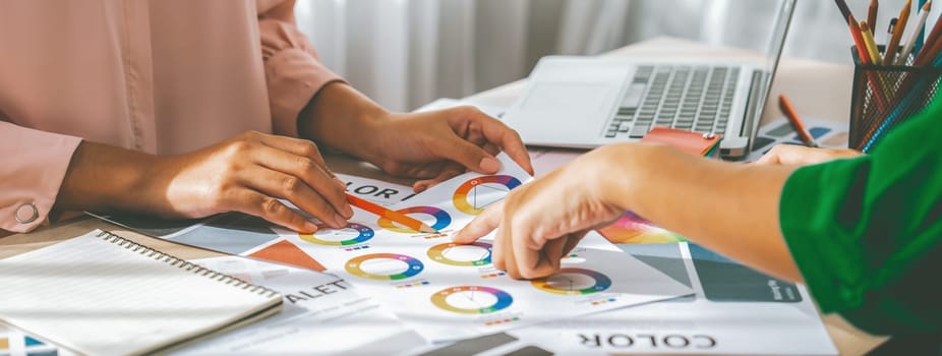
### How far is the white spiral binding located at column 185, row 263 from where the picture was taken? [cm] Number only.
103.8

